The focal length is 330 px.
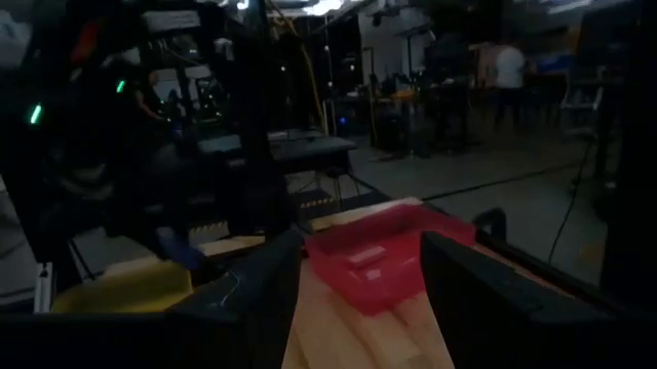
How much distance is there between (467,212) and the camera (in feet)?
8.99

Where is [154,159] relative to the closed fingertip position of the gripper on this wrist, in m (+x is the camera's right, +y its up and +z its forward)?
(-0.191, 0.045, 0.227)

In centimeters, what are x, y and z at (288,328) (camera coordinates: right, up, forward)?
(-1.2, -4.0, 9.3)

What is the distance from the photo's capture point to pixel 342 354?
0.42m

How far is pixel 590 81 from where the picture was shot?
8.745 feet

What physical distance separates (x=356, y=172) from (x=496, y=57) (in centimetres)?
274.0

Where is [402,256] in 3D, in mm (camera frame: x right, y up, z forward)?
(134, -133, 626)

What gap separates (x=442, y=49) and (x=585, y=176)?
8.951 ft

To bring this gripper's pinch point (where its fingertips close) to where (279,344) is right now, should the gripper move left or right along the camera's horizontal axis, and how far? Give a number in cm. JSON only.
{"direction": "left", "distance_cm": 2.4}

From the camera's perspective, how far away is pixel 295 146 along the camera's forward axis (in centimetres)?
109.0

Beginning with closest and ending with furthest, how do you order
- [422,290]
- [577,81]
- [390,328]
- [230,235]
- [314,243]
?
[390,328] < [422,290] < [314,243] < [230,235] < [577,81]

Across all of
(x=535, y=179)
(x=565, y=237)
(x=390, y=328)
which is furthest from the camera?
(x=535, y=179)

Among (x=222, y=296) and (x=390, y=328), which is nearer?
(x=222, y=296)

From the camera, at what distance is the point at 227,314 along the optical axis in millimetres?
56

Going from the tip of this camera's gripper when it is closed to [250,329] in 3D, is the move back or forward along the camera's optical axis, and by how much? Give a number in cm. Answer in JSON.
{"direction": "back", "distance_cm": 4.8}

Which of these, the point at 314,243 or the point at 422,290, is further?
the point at 314,243

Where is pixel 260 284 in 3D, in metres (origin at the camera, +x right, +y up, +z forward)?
(-0.015, -0.020, 0.067)

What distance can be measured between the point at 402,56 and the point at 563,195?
3.18m

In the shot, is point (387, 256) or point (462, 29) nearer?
point (387, 256)

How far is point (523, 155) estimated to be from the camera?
13.396ft

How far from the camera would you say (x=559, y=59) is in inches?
182.81

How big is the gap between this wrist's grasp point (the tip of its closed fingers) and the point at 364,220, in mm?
569

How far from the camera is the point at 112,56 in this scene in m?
0.31

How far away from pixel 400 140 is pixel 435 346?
4683mm

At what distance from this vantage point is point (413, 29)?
5029 mm

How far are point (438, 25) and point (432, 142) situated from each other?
6.108 feet

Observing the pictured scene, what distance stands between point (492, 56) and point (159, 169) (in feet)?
17.84
